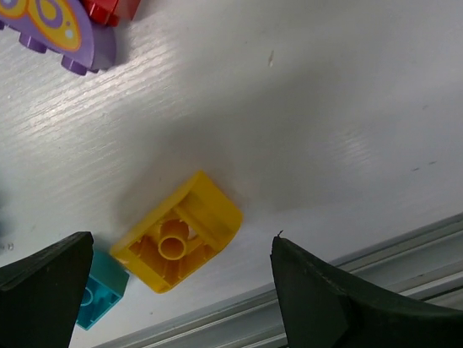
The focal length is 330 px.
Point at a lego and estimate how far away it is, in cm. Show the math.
Position in the image: (196, 223)
Edge pixels: (137, 276), (224, 195)
Size in the image = sqrt((224 - 137)**2 + (276 - 195)**2) = 119 px
Real size ~ 5.7 cm
Distance from the camera = focal length * real size / size in the image = 330 * 5.7 / 119 = 15.8 cm
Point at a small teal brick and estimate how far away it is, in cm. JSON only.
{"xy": [107, 279], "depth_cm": 16.6}
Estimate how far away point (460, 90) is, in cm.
14.4
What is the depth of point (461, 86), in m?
0.143
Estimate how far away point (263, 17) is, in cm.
13.4
